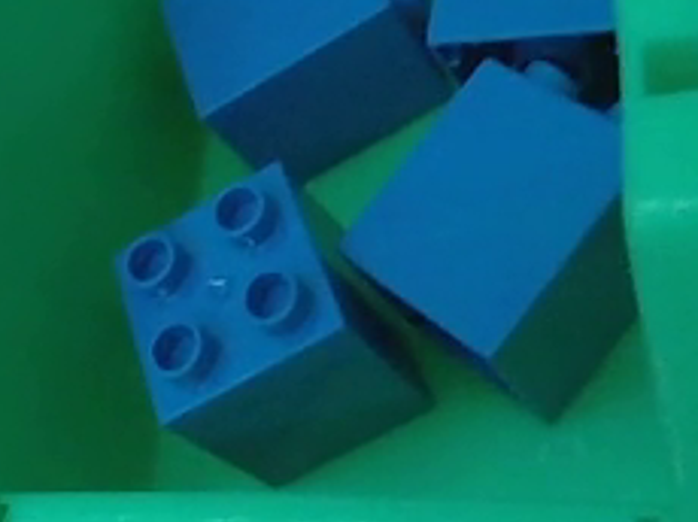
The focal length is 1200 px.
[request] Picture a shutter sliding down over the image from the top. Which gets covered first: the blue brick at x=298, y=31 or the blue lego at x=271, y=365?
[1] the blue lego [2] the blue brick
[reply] [2] the blue brick
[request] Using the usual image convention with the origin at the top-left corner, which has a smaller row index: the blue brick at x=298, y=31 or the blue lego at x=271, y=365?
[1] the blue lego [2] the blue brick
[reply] [2] the blue brick
